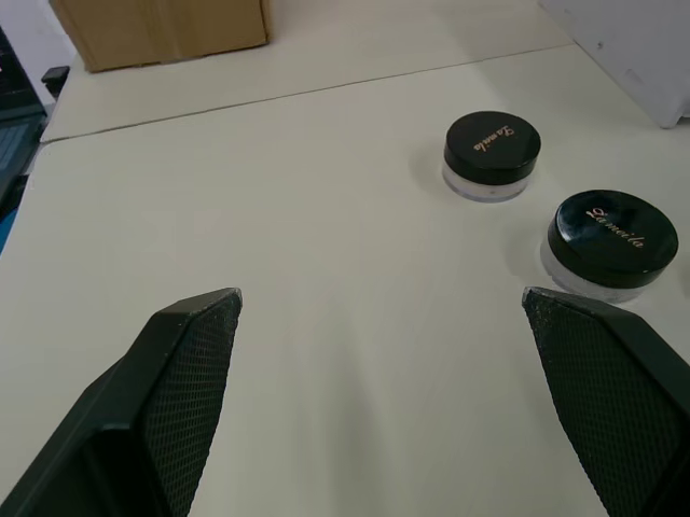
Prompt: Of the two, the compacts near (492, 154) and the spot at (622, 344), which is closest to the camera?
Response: the spot at (622, 344)

